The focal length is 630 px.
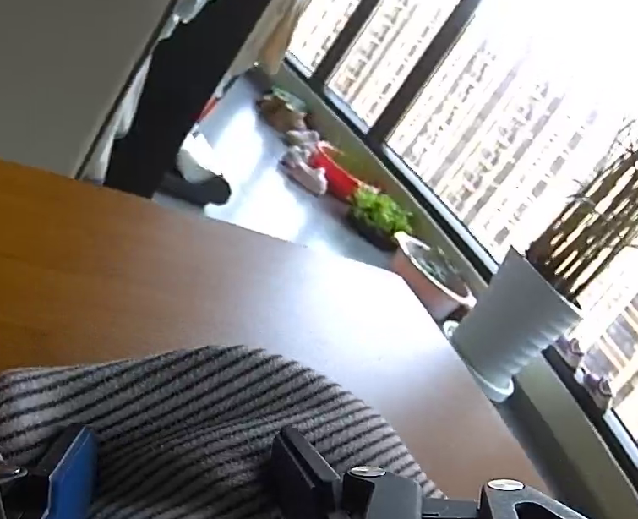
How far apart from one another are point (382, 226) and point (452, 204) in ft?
1.53

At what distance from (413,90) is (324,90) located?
62.5cm

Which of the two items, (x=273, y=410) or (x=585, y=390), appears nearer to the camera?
(x=273, y=410)

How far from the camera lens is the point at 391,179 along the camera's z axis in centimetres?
281.1

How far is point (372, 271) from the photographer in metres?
0.52

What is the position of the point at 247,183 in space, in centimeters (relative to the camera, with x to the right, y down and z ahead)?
(-24.8, -26.8, 220.0)

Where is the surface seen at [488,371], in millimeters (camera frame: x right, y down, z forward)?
(533, 333, 1886)

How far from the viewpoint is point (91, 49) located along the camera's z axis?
25.22 inches

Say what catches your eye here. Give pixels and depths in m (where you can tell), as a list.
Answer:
- potted palm (524, 319): 1.799 m
- tall window (558, 73)
- striped grey-and-black garment (203, 412): 0.150 m

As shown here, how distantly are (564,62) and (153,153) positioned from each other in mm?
1846

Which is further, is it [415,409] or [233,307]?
[415,409]

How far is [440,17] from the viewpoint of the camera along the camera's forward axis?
2943mm

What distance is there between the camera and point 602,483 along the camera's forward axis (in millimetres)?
1769

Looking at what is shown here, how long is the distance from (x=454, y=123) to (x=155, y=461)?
9.259 ft

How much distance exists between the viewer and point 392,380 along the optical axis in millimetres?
387

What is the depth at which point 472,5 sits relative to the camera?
276.4 cm

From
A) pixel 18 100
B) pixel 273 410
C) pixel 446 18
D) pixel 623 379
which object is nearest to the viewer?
pixel 273 410

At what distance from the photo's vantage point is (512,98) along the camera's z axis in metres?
2.58
